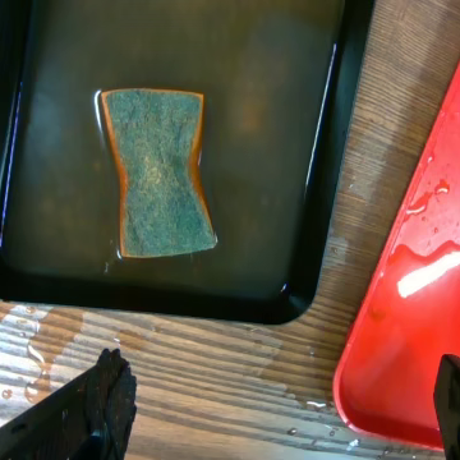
<question>Could you tell me how far to the left or right the green sponge at (151, 115) is from the fingers (centimeters)? Spell it out.</question>
<answer>Left: seven centimetres.</answer>
<question>vertical offset, wrist-cam image, gripper line to the green sponge at (151, 115)
Use centimeters. Spell it out.</question>
<answer>Up: three centimetres.</answer>
<question>Along the gripper's forward direction, how far do the fingertips have left to the green sponge at (151, 115) (centimeters)? Spell it out.</question>
<answer>Sixteen centimetres.</answer>
